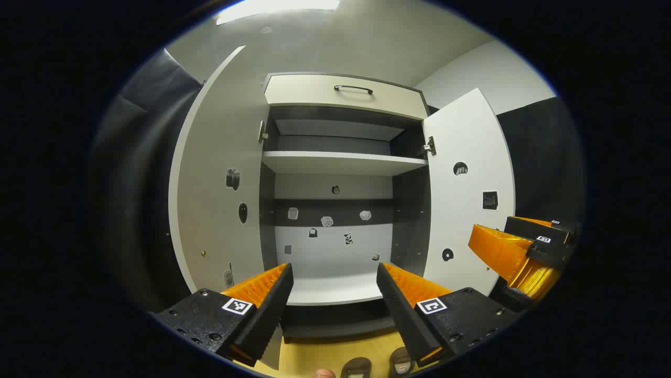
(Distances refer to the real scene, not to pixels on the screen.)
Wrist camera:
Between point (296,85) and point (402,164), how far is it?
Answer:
around 42.0 centimetres
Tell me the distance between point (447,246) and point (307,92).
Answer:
around 60.4 centimetres
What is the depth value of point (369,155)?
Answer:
around 43.1 centimetres
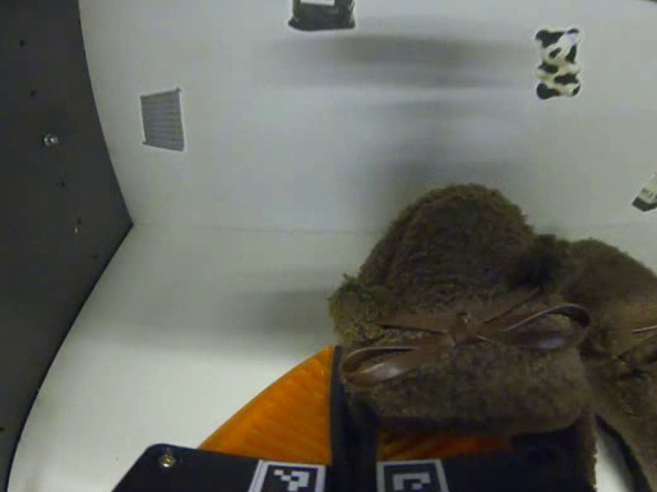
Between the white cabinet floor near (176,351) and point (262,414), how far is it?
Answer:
around 11.9 centimetres
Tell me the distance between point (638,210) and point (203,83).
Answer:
around 34.3 centimetres
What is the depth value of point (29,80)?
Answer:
around 14.7 centimetres
